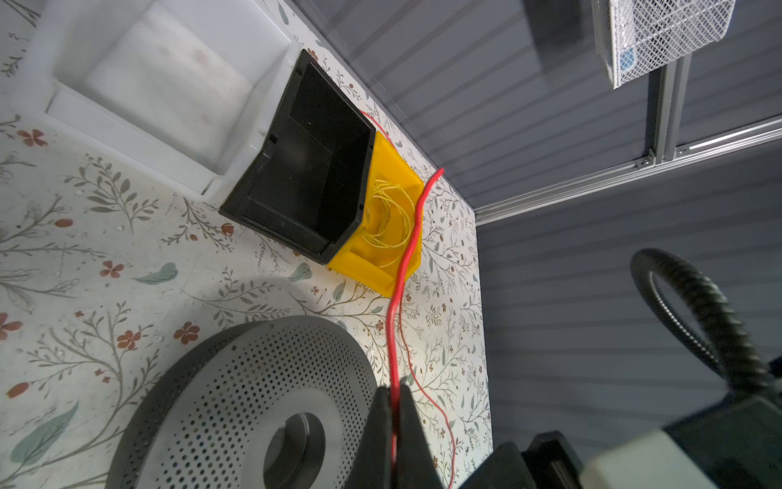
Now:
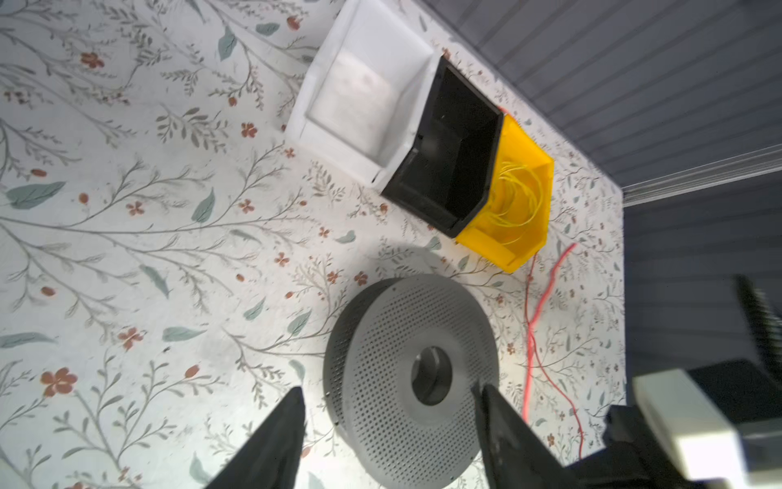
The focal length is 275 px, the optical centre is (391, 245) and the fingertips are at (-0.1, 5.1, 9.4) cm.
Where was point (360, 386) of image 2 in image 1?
out of view
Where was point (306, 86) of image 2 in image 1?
[52, 25]
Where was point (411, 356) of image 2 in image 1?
[267, 434]
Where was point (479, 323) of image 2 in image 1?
[358, 365]
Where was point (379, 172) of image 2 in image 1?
[213, 181]
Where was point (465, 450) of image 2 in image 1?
out of view
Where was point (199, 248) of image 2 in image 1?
out of view
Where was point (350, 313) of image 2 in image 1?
[162, 393]
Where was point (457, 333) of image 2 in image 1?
[330, 385]
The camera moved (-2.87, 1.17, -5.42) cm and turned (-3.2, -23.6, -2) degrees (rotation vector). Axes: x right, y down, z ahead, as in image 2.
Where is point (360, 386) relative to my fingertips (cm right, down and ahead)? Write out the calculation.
In image 1: out of view, so can't triangulate
Estimated depth ≈ 24.7 cm
Right of the camera ≈ -2.7 cm
Down from the camera ≈ 11.9 cm
From the fingertips = (right, down, depth) - fingertips = (-2.7, 11.9, 24.7) - (-0.1, 5.1, 9.4) = (-2.6, 6.8, 15.3) cm
Between the fingers? no
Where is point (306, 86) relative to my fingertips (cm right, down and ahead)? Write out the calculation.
In image 1: (52, 25)
Lens distortion: small
With the camera's turn undone = (52, 25) rotated by (3.2, 23.6, 2) degrees = (247, 62)
Shift in x = 247 - 306 = -59 px
Pixels from centre = 247 - 391 = -144 px
Depth = (focal length · move right - pixels from centre · move ahead) / shift = (275 · (-2.87) - (-144) · (-5.42)) / (-59) = (-789.25 - 780.48) / (-59) = -1569.73 / (-59) = 26.6 cm
Right of the camera ≈ -8.2 cm
Down from the camera ≈ -14.4 cm
From the fingertips = (right, down, depth) - fingertips = (-8.2, -14.4, 26.6) - (-0.1, 5.1, 9.4) = (-8.1, -19.5, 17.2) cm
Between the fingers? no
